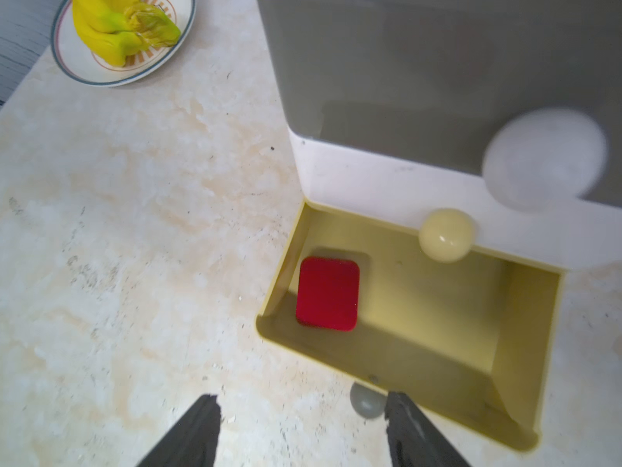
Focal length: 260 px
### Which way and how far, on each of its three axes, should the hand travel to reach the grey knob?
(a) 0.05 m right, 0.10 m up, 0.07 m forward (b) 0.05 m left, 0.10 m down, 0.07 m forward (c) 0.05 m left, 0.10 m up, 0.07 m forward (d) 0.05 m right, 0.10 m down, 0.07 m forward
(d)

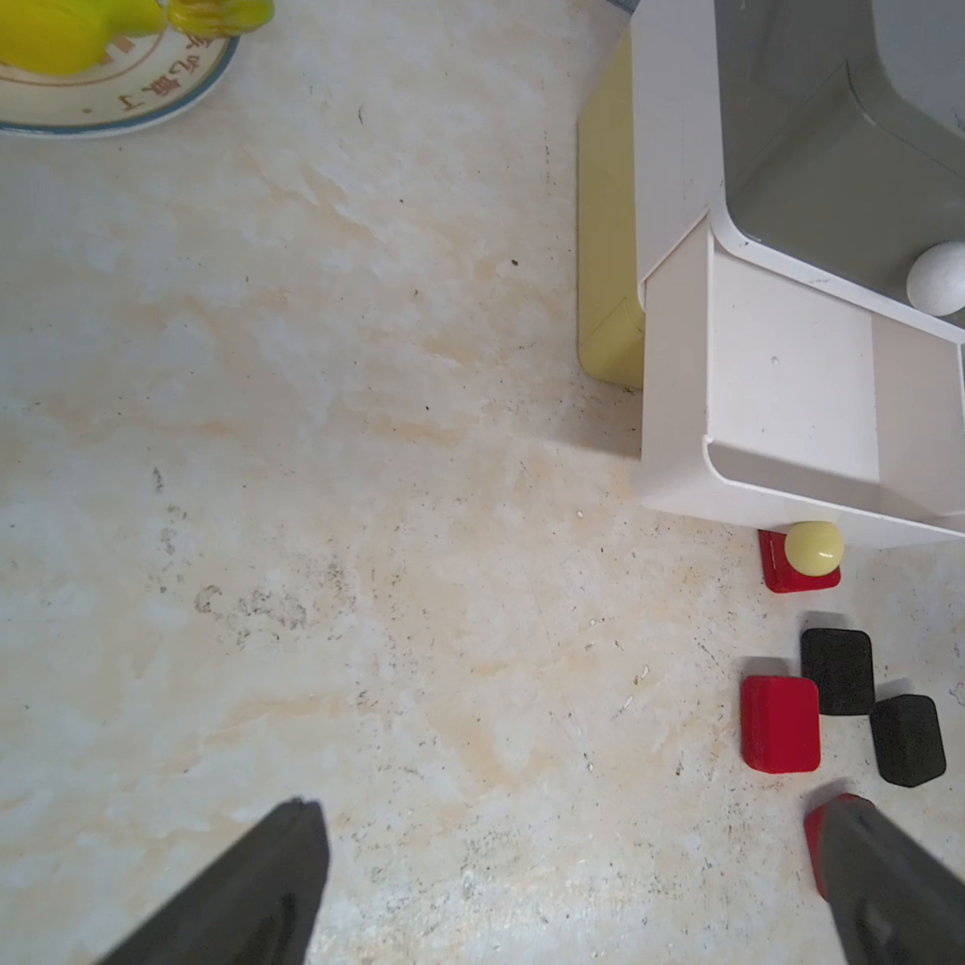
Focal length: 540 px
### Which way and how far, on each of its three axes, should the hand travel to reach the drawer located at 853,167?
(a) 0.11 m left, 0.10 m down, 0.17 m forward (b) 0.11 m left, 0.10 m up, 0.17 m forward (c) 0.11 m right, 0.10 m up, 0.17 m forward (d) 0.11 m right, 0.10 m down, 0.17 m forward
(c)

